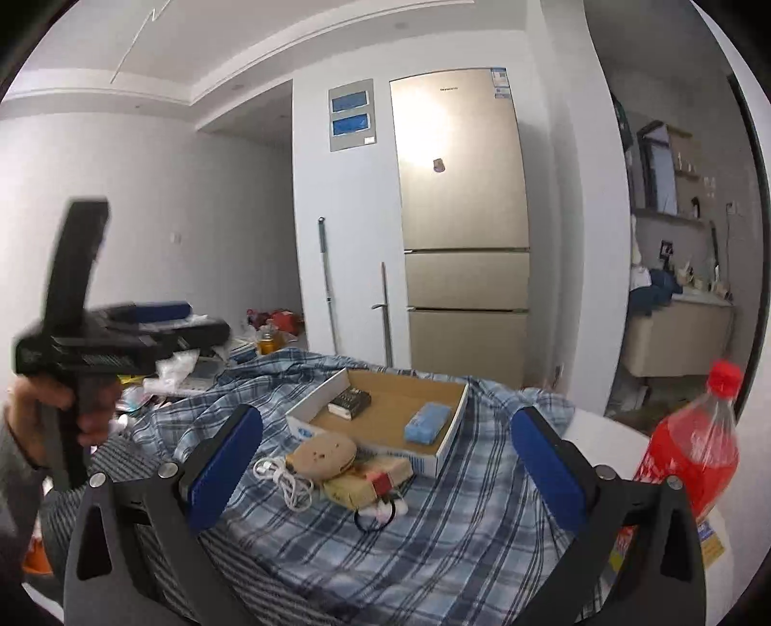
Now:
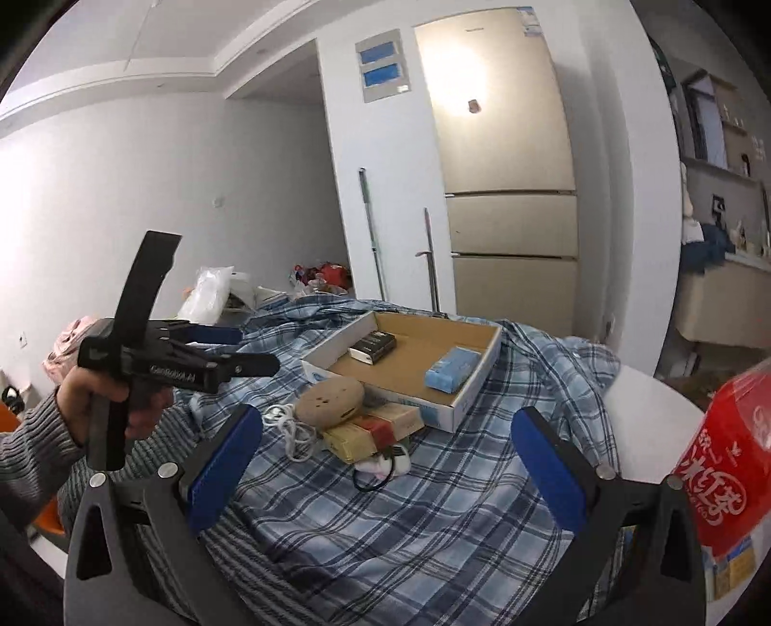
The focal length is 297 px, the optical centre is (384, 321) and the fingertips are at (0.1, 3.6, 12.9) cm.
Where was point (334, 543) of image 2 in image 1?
[355, 579]
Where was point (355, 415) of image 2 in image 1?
[351, 467]
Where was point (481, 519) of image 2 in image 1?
[475, 544]
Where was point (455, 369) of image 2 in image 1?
[432, 423]
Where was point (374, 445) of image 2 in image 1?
[375, 492]
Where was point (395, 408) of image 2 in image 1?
[385, 459]
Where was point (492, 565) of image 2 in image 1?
[491, 578]
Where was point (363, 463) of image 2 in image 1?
[366, 508]
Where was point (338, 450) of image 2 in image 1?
[341, 499]
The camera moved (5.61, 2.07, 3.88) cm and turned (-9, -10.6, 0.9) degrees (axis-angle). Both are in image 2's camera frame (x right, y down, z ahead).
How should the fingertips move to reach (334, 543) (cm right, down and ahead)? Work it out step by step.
In image 1: (355, 579)
Lens distortion: large, but it has little effect on this depth
Corrected for the turn = (355, 579) rotated by (9, 10.6, -0.9) degrees = (414, 506)
Shift in x = 414 - 334 = 80 px
Pixels from centre = 414 - 384 = 30 px
Depth = (focal length * move right - pixels from centre * move ahead) / shift = (297 * 5.61 - 30 * 3.88) / 80 = (1666.17 - 116.4) / 80 = 1549.77 / 80 = 19.4 cm
Right of the camera ≈ -4.1 cm
Down from the camera ≈ 18.5 cm
Offset = (right, down, depth) - fingertips = (-4.1, 18.5, 19.4) - (0.1, 3.6, 12.9) = (-4.2, 14.9, 6.5) cm
Would closing now pinch that exact spot? no
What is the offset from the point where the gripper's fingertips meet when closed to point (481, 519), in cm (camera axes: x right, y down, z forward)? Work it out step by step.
In image 1: (475, 544)
Lens distortion: too large to triangulate
Depth by eye ≈ 19.1 cm
Right of the camera ≈ 7.8 cm
Down from the camera ≈ 16.0 cm
Offset = (right, down, depth) - fingertips = (7.8, 16.0, 19.1) - (0.1, 3.6, 12.9) = (7.7, 12.4, 6.2) cm
Would closing now pinch that exact spot? no
